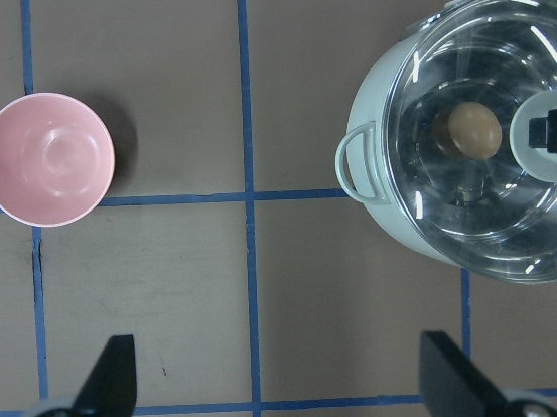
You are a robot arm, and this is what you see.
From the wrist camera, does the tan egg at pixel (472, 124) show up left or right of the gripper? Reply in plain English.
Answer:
Aligning the TCP with the tan egg at pixel (472, 124) requires a shift to the right.
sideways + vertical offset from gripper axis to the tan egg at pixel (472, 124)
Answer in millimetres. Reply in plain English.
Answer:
Aligning the claw with the tan egg at pixel (472, 124) in the gripper's frame takes 211 mm right and 77 mm up.
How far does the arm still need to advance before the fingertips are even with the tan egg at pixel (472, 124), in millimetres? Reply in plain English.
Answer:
Projected onto the approach axis, the distance from the fingertips to the tan egg at pixel (472, 124) comes to 291 mm.
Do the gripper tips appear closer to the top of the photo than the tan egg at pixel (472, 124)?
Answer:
No.
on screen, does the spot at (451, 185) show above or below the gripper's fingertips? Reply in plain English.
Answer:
In the picture, the spot at (451, 185) is above the gripper's fingertips.
